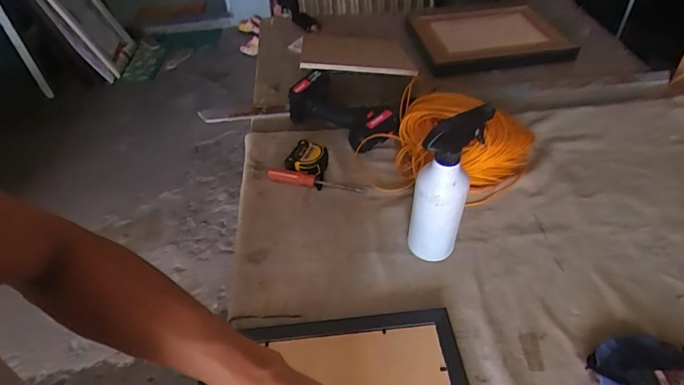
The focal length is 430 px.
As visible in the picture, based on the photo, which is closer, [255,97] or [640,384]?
[640,384]

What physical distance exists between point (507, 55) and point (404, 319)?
70.4cm

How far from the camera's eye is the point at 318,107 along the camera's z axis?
2.935 ft

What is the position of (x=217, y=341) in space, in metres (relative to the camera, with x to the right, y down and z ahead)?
(-0.106, 0.126, 0.366)

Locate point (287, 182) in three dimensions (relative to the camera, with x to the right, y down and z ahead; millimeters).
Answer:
(-97, -18, 777)

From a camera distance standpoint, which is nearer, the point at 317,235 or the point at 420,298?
the point at 420,298

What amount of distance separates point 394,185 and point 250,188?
255mm

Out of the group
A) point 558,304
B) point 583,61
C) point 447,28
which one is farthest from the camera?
point 447,28

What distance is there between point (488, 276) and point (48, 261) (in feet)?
1.711

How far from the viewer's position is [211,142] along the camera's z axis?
7.083 feet

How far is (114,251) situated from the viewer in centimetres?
37.5

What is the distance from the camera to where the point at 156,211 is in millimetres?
1964

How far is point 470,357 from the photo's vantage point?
0.537 meters

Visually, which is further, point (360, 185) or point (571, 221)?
point (360, 185)

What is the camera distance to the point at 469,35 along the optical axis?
1.145 meters

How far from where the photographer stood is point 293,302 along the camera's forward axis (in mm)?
599

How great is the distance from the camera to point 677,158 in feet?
2.556

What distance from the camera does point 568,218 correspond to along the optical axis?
67.7 cm

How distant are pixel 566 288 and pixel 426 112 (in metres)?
0.352

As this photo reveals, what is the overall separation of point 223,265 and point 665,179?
1410 millimetres

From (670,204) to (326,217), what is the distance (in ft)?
1.813

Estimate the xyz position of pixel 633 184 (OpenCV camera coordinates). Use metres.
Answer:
(0.491, -0.013, 0.728)

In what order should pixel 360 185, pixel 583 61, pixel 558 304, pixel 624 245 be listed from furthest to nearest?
pixel 583 61 → pixel 360 185 → pixel 624 245 → pixel 558 304
